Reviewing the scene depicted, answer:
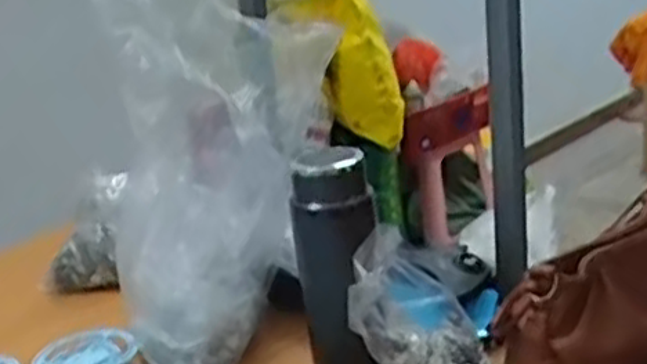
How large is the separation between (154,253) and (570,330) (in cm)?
39.2

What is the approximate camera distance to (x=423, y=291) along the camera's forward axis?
2.451 ft

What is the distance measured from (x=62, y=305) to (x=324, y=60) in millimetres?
466

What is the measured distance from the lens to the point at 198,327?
801mm

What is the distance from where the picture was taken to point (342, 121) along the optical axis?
6.866 feet

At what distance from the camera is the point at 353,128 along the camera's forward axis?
6.805ft

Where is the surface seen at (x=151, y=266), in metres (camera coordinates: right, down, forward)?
(-0.166, 0.081, 0.829)

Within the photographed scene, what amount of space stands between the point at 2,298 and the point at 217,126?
426mm

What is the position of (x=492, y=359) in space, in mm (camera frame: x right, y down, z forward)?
(155, 162, 789)

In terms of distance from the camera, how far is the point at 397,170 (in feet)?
7.113

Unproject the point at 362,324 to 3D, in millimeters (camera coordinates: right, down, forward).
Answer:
(32, 117, 708)

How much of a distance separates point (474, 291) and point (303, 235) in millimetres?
217

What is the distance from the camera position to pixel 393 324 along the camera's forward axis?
0.727 meters

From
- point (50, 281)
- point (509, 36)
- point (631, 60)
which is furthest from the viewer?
point (631, 60)

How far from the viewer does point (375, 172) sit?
7.103 feet

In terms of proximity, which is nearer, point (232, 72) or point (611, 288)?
point (611, 288)

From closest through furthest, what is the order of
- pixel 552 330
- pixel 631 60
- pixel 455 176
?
pixel 552 330
pixel 631 60
pixel 455 176

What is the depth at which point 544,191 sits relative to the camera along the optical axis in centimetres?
241.8

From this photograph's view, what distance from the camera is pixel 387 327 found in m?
0.725

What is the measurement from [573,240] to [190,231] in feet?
6.664

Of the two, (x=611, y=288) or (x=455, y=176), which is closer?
(x=611, y=288)

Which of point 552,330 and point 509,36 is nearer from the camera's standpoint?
point 552,330

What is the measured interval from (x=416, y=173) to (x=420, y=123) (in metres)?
0.147
